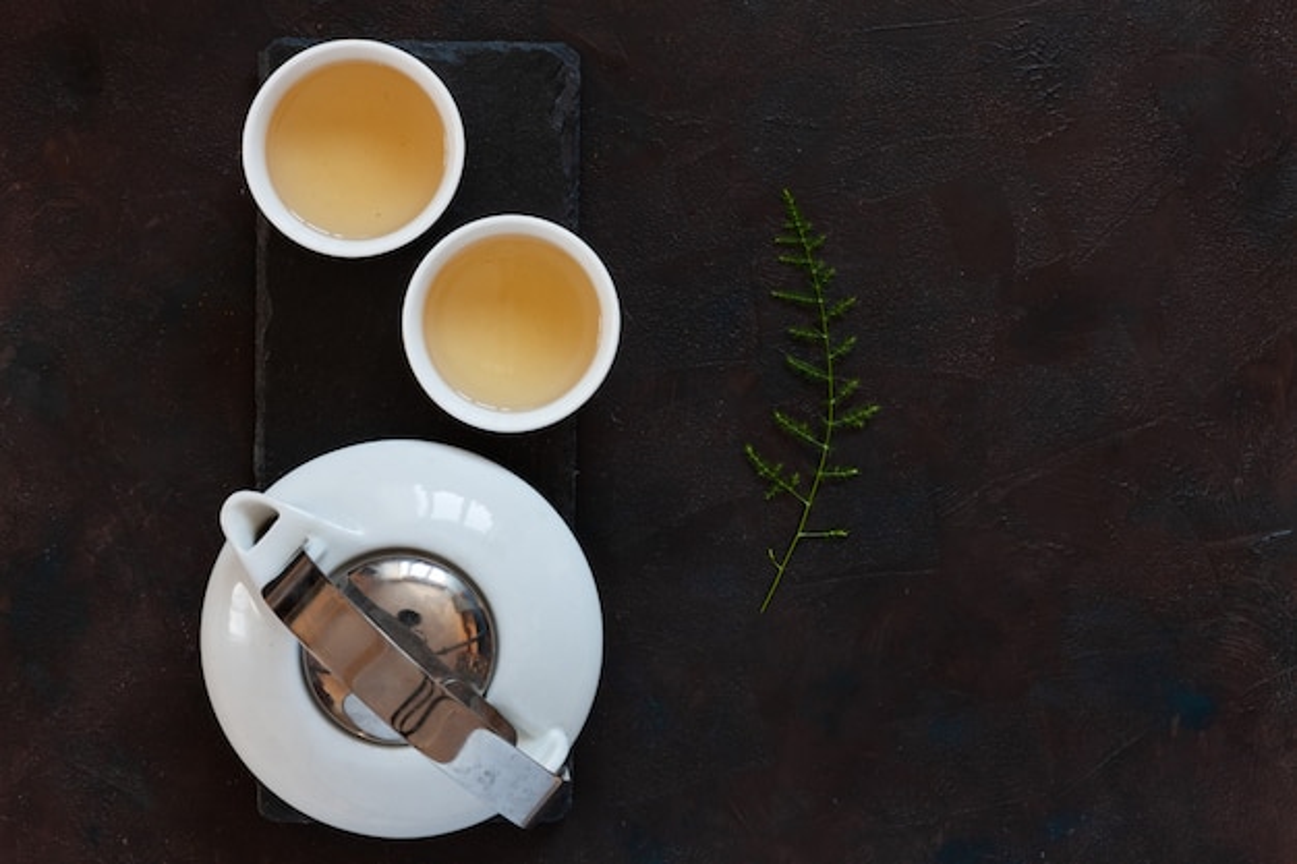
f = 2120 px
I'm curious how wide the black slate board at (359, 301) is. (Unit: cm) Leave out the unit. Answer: 13.8
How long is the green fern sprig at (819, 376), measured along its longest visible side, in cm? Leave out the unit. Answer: 16.0
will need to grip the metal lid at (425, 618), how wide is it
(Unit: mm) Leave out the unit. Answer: 67
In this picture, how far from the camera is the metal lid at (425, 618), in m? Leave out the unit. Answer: 0.724
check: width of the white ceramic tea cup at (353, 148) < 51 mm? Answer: Nope
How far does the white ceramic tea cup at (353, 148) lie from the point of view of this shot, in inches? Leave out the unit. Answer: 29.9
